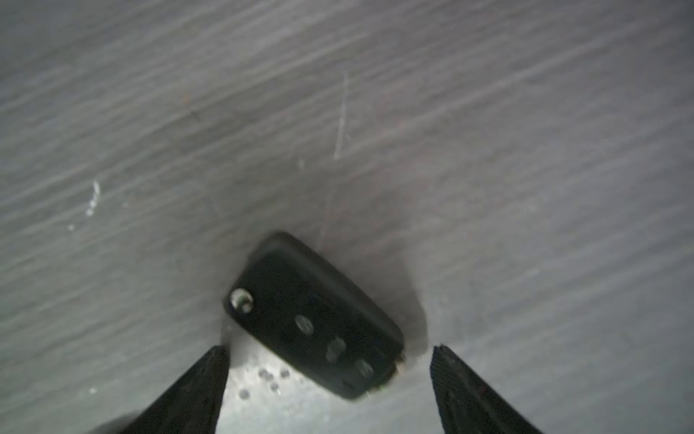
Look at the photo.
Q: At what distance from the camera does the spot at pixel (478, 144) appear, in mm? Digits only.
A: 91
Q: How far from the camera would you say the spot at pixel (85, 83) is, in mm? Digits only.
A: 81
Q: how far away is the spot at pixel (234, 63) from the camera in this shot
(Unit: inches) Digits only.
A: 3.2
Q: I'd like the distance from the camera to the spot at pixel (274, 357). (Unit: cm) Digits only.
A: 9.8
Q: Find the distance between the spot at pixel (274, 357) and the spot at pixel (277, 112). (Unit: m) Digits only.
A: 0.088
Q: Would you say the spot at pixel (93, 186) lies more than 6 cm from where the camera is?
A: Yes
